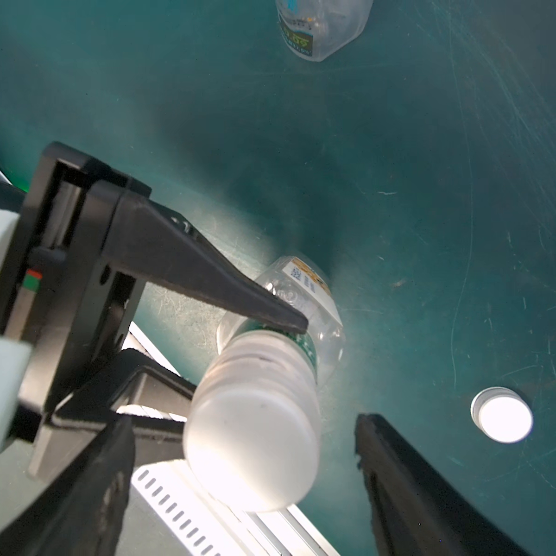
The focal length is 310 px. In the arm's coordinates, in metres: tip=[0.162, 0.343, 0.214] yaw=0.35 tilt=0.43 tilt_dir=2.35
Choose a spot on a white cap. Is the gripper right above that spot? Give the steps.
White cap: at (252, 447)
Spot straight below the gripper: (241, 438)
Gap right in the picture ~ 0.005 m
Gap up in the picture ~ 0.001 m
Picture right, in the arm's axes = (cos(yaw), sin(yaw)) = (cos(0.35), sin(0.35)) = (0.939, 0.343)
Picture up, in the arm's axes = (-sin(yaw), cos(yaw)) = (-0.343, 0.939)
Move = gap right * picture right + gap up * picture up = 0.005 * (0.939, 0.343) + 0.001 * (-0.343, 0.939) = (0.004, 0.003) m
Target = tip + move = (0.162, 0.343) + (0.004, 0.003) = (0.166, 0.346) m
Length of the move = sqrt(0.004**2 + 0.003**2) = 0.005 m
Lined up (within 0.02 m)? 0.005 < 0.02, so yes
